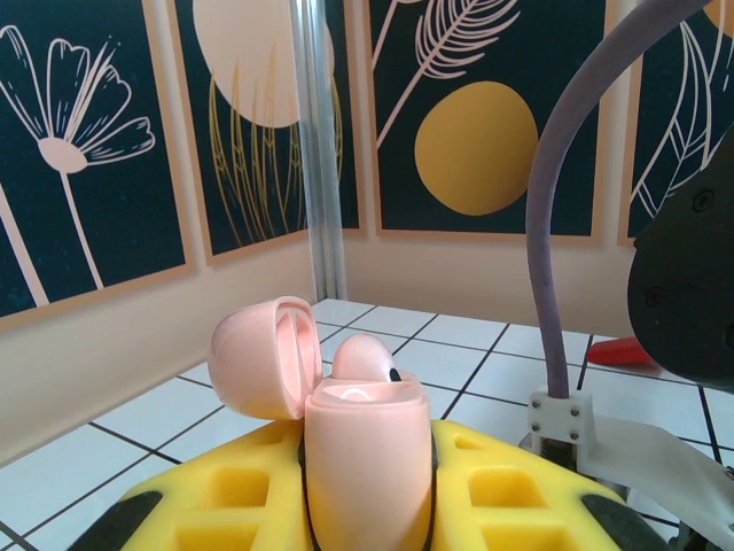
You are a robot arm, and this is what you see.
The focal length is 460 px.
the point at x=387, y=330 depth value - 61.0 cm.
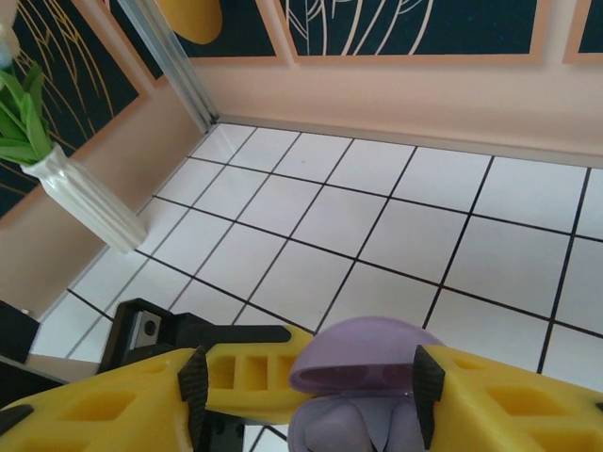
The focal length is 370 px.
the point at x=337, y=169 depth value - 54.5 cm.
